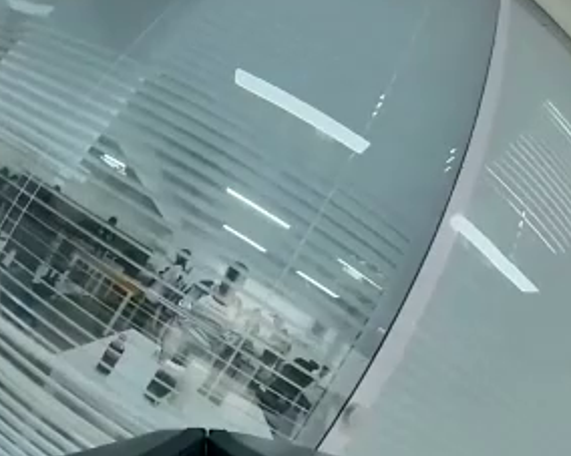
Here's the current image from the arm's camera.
How far does the surface at (99, 386) lie from the point of view of this shot? Reply in plain English. Roughly 30.4cm.
Camera distance of the surface at (459, 219)? Reply in plain English. The camera is 45.9cm from the surface at (459, 219).
Please tell me the depth of the surface at (381, 394) as seen from the camera. Reply in plain English. Depth: 37.0cm.
Which would the camera see as farther away: the surface at (405, 256) or the surface at (427, 33)? Reply in plain English. Probably the surface at (427, 33).
camera to the surface at (183, 107) distance pls
Reply in plain English. 42.0cm, roughly.
what depth is the surface at (3, 260) at
Reply in plain English. Its depth is about 31.0cm.
